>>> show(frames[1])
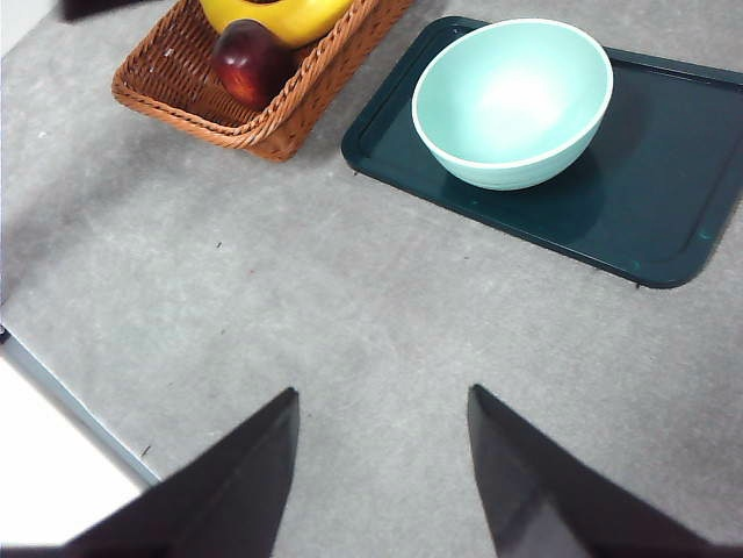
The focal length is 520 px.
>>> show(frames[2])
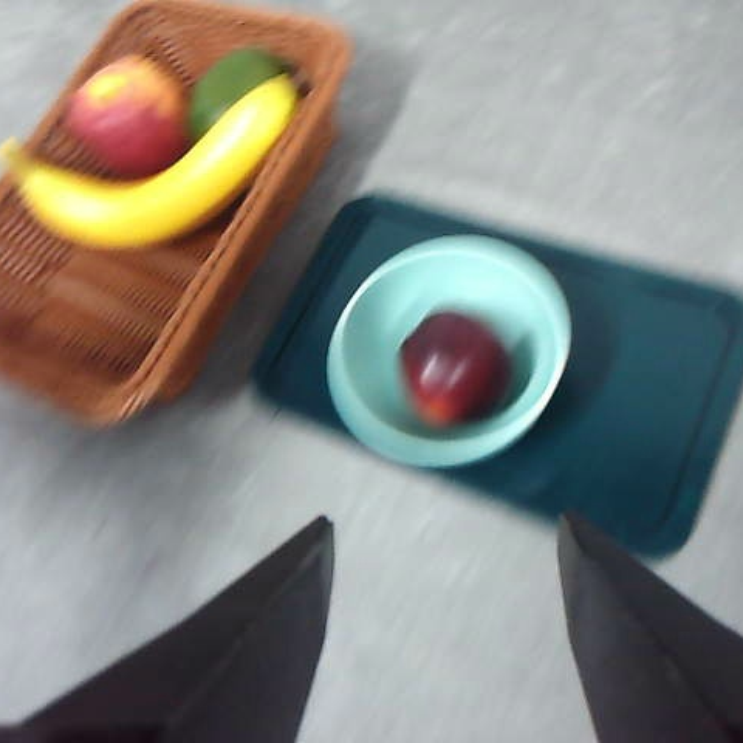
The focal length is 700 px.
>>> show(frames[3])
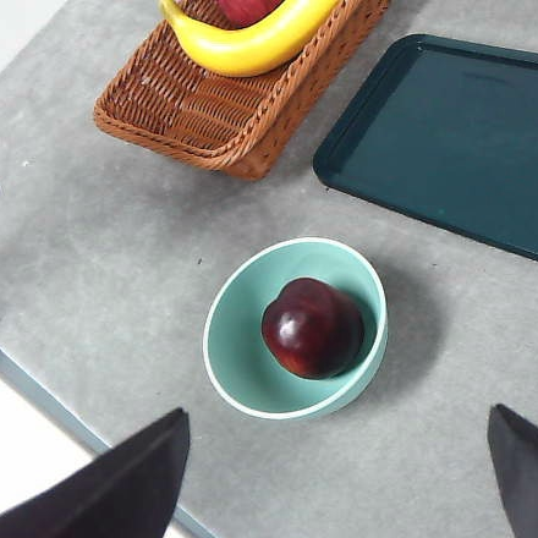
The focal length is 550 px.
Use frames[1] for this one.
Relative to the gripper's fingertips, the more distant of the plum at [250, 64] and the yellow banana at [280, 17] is the yellow banana.
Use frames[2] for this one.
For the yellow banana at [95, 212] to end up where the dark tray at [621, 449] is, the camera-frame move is 31.0 centimetres right, 14.0 centimetres down and 7.0 centimetres back.
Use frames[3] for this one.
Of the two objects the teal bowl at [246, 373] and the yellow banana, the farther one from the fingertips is the yellow banana.
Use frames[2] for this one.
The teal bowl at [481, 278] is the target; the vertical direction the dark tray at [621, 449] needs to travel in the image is up.
